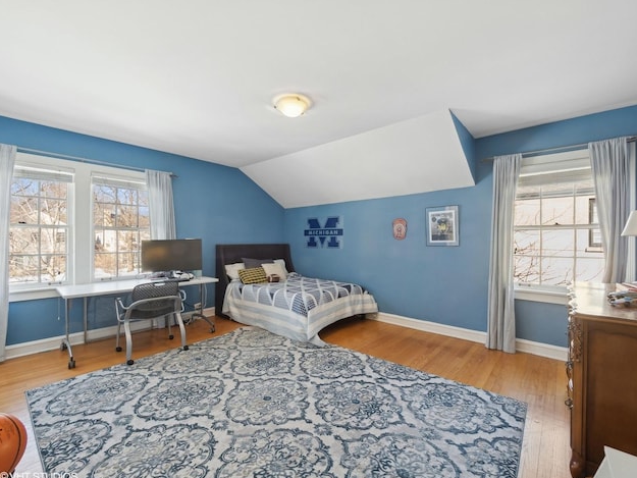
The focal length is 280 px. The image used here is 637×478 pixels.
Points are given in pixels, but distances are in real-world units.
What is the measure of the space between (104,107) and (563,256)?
494cm

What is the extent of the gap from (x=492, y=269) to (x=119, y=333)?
14.5 feet

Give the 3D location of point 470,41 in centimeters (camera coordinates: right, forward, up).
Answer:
(97, 181, 126)

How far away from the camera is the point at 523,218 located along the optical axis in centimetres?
332

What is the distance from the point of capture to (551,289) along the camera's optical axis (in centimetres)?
311

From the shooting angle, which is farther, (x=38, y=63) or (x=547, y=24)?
(x=38, y=63)

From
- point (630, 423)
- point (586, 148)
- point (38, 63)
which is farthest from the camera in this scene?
point (586, 148)

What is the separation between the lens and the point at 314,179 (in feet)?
15.1

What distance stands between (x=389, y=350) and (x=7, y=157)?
14.8ft

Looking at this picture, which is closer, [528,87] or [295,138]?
[528,87]

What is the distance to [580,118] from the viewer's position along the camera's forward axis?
287cm

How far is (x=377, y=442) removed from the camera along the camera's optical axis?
1.73 m

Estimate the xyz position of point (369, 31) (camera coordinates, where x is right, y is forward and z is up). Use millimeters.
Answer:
(310, 1736, 1266)

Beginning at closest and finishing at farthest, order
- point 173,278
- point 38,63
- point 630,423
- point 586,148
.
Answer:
point 630,423 → point 38,63 → point 586,148 → point 173,278

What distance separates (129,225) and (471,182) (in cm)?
451

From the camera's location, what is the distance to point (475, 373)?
8.65 ft

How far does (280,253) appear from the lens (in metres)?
5.55

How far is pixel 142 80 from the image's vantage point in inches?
88.9

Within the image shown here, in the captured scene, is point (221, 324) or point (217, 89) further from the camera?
point (221, 324)

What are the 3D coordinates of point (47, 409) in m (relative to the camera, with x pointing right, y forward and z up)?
(-1.99, 2.08, -1.25)

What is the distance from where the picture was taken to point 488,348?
3.22m

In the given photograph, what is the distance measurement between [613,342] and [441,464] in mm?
1083

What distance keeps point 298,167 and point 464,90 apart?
260cm
